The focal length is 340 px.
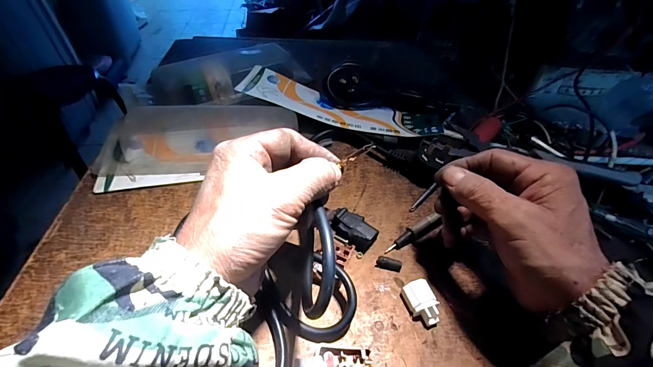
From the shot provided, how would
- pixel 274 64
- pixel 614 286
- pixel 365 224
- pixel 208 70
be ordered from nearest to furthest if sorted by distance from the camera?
1. pixel 614 286
2. pixel 365 224
3. pixel 208 70
4. pixel 274 64

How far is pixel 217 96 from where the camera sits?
440 millimetres

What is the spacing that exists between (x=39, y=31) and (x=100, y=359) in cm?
187.9

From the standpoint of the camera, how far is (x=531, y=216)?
8.17 inches

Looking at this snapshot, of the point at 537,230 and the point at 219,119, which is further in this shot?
the point at 219,119

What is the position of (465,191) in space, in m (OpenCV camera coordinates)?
(0.097, 0.006, 0.234)

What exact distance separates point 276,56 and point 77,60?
1.725 meters

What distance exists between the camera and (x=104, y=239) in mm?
296

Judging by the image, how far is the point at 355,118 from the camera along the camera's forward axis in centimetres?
42.0

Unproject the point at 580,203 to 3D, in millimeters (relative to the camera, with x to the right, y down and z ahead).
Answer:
(159, 13, 210)

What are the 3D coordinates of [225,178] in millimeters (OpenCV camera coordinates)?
(-59, -3, 196)

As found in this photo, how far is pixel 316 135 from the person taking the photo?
38.9cm

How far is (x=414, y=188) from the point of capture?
1.171 ft

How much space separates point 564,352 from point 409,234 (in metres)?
0.137

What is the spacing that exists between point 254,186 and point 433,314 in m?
0.172

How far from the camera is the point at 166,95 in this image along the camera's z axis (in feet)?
1.350

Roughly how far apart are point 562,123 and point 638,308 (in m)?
0.294

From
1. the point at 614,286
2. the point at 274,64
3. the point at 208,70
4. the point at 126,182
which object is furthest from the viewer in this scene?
the point at 274,64

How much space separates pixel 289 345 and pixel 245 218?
0.389 feet

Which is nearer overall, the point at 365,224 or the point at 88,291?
the point at 88,291

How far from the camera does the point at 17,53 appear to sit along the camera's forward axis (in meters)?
1.310

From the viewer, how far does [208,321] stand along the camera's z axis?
16.6cm

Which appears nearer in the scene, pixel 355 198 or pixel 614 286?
pixel 614 286
